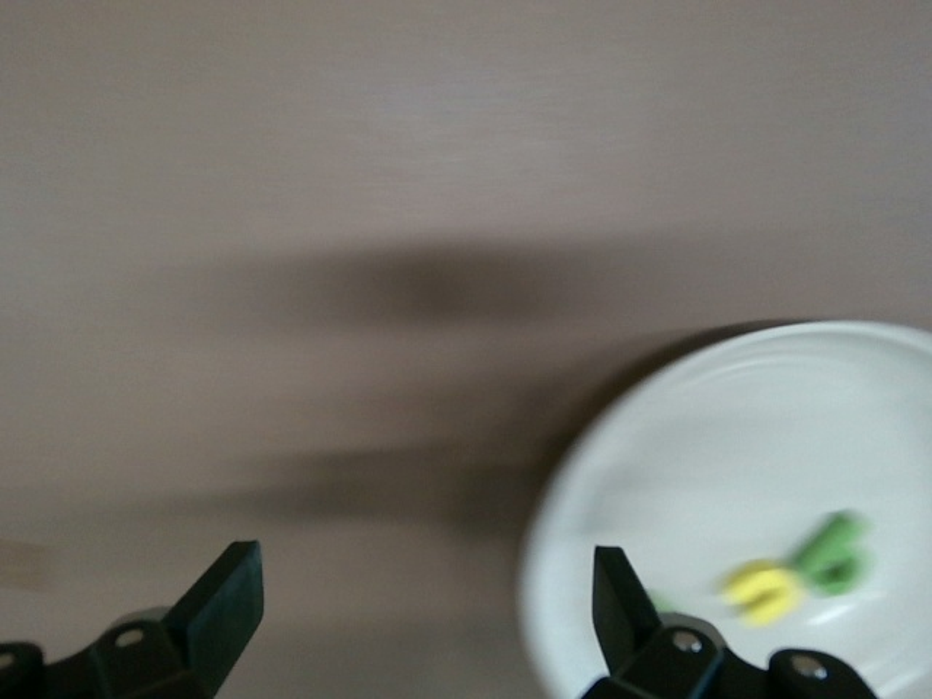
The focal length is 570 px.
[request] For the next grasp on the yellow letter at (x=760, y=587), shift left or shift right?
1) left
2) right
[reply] 2
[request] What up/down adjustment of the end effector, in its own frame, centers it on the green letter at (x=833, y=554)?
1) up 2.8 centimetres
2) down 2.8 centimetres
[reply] 2
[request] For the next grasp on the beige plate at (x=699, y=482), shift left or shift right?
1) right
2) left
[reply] 1
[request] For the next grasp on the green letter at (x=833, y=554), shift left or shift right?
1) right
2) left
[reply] 1
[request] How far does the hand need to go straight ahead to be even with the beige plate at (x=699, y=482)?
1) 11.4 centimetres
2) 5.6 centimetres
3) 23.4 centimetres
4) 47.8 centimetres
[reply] 2
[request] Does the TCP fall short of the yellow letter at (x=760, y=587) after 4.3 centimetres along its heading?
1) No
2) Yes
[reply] 2
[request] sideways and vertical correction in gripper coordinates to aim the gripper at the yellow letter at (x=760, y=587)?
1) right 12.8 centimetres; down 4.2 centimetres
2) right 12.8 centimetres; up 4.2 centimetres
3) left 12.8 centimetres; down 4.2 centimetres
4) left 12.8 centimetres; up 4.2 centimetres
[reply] 1
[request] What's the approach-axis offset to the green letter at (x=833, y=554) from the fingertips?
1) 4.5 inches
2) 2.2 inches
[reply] 2
